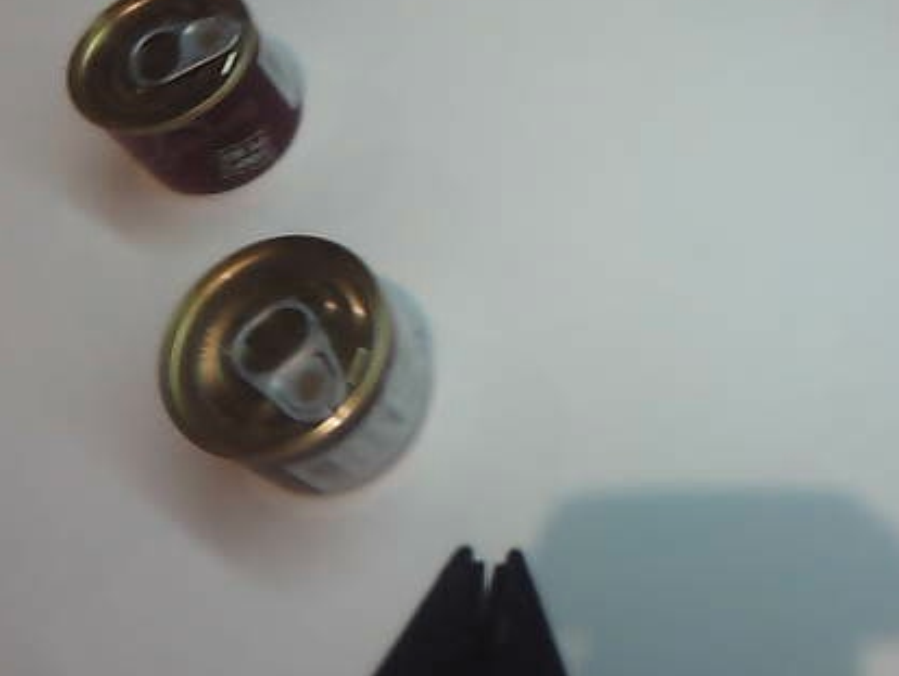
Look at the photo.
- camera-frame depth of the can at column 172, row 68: 0.278 m
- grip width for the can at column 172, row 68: 0.066 m
